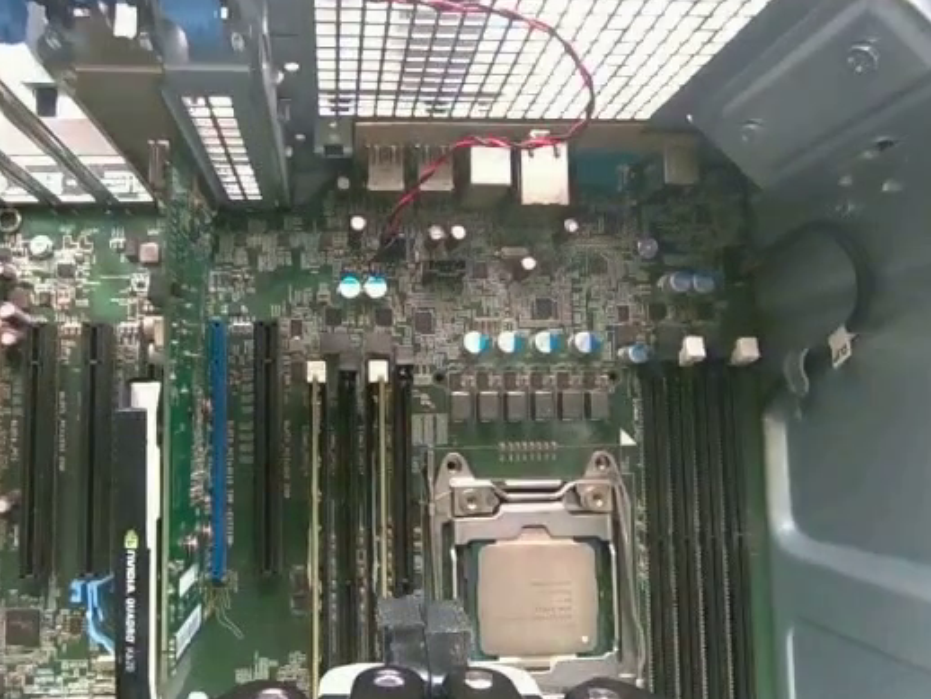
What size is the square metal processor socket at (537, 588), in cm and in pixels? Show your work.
Real size ≈ 4.2 cm
Opposite edges: (537, 536), (537, 656)
Size in the image = 656 - 536 = 120 px
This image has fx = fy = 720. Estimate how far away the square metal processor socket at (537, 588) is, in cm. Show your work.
Depth = focal length · real size / size in the image = 720 · 4.2 / 120 = 25.2 cm
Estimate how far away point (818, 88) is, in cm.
18.2
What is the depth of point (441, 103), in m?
0.23
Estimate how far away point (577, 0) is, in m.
0.17
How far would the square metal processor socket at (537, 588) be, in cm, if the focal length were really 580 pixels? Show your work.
Depth = focal length · real size / size in the image = 580 · 4.2 / 120 = 20.3 cm
